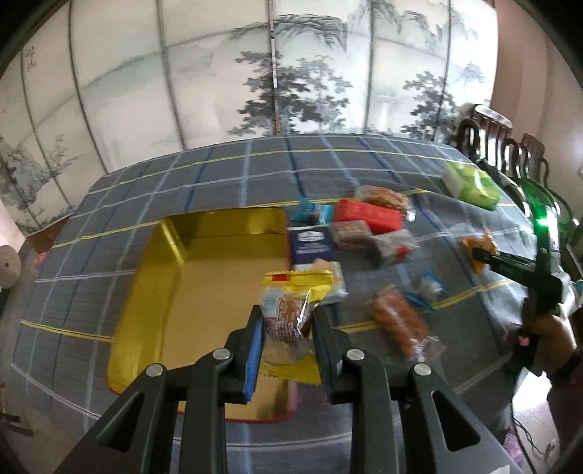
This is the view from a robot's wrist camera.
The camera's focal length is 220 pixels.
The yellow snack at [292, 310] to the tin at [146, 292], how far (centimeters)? 21.6
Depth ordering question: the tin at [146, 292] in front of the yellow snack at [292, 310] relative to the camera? No
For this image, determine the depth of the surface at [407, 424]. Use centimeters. 4.9
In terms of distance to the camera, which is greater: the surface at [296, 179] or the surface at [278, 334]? surface at [296, 179]
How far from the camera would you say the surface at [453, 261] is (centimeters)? 26.5
